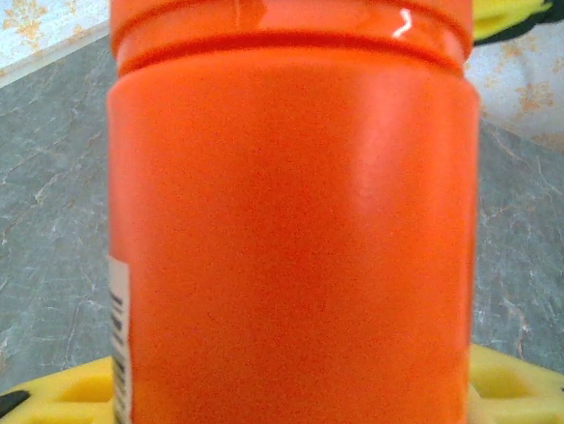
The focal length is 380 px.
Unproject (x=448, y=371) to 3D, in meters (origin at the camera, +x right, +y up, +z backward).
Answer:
(0.024, -0.023, -0.054)

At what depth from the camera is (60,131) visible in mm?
414

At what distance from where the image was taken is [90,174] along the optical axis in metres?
0.388

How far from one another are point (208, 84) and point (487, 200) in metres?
0.507

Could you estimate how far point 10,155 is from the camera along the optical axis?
15.11 inches

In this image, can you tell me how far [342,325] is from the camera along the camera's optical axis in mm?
47

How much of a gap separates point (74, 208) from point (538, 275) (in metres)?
0.491

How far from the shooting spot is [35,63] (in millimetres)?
483

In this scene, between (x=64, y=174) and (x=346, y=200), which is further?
(x=64, y=174)

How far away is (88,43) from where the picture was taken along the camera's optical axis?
524 mm

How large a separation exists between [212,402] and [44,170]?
40.9 cm

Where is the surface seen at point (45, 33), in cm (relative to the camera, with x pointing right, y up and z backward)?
(-31.4, 23.7, -50.0)

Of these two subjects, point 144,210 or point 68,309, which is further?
point 68,309

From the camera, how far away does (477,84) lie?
61.9 centimetres

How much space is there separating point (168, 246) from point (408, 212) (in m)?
0.031

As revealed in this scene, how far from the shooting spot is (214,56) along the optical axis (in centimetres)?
4.6

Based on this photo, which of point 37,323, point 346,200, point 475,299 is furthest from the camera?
point 475,299

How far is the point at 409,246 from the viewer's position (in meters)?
0.048

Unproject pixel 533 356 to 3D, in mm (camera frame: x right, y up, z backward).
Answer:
(238, -137, -354)

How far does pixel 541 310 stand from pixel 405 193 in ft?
1.434

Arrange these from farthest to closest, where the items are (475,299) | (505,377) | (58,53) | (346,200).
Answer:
(58,53) → (475,299) → (505,377) → (346,200)

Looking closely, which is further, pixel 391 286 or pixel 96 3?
pixel 96 3

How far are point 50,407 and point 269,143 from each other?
0.185 feet
